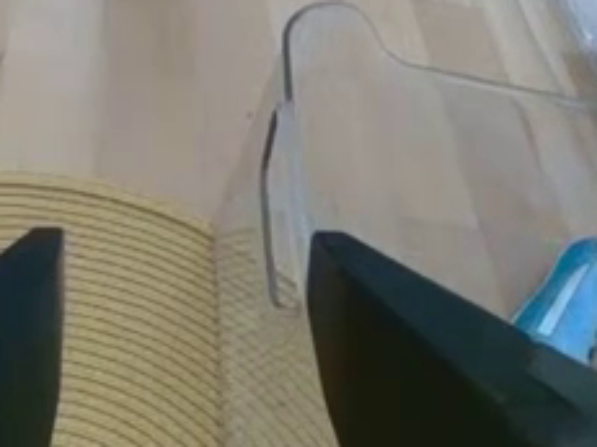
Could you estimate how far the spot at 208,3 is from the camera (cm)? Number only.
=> 45.3
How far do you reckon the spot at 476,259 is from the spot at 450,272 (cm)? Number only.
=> 1.9
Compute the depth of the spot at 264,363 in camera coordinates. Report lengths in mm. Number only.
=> 340
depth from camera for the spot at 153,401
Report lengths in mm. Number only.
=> 311
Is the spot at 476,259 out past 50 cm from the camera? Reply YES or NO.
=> NO
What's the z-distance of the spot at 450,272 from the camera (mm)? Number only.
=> 408
